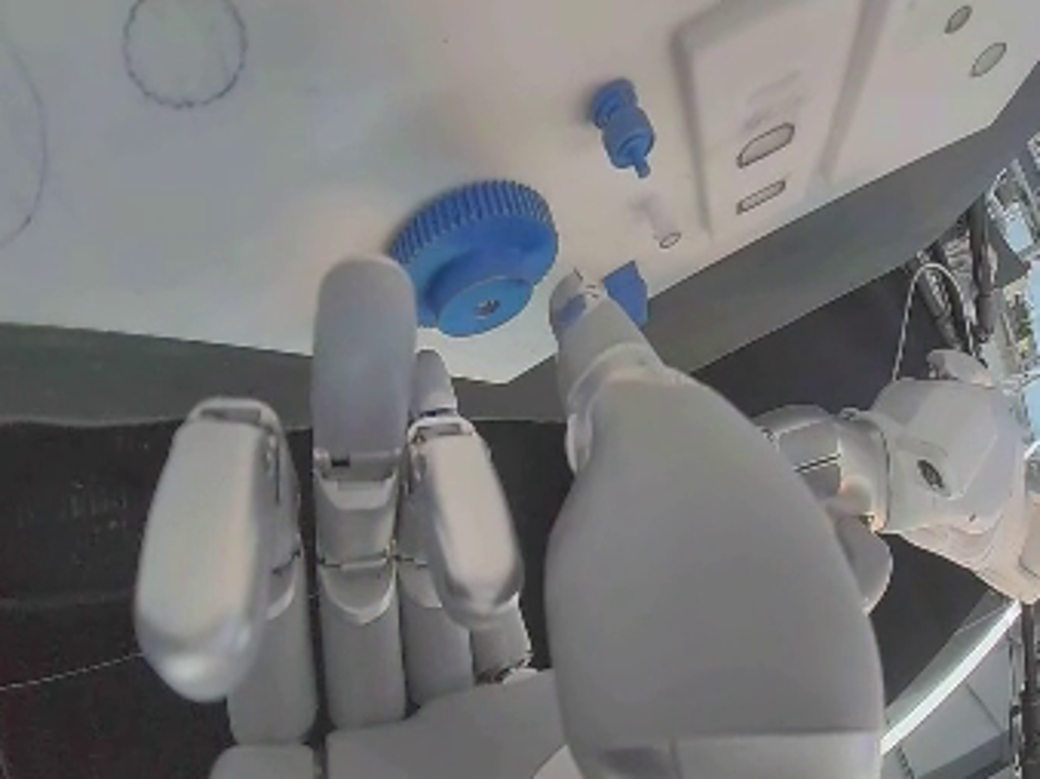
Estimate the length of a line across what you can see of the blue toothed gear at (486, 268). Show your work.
True size: about 4.6 cm
Opposite edges: (452, 190), (508, 319)
Size in the image = sqrt((508 - 452)^2 + (319 - 190)^2) = 141 px
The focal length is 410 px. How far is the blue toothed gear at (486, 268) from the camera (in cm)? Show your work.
Depth = focal length * true size / size in the image = 410 * 4.6 / 141 = 13.4 cm
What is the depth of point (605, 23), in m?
0.08
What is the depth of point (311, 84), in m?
0.07
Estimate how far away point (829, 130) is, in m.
0.13
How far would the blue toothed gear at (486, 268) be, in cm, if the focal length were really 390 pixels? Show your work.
Depth = focal length * true size / size in the image = 390 * 4.6 / 141 = 12.7 cm
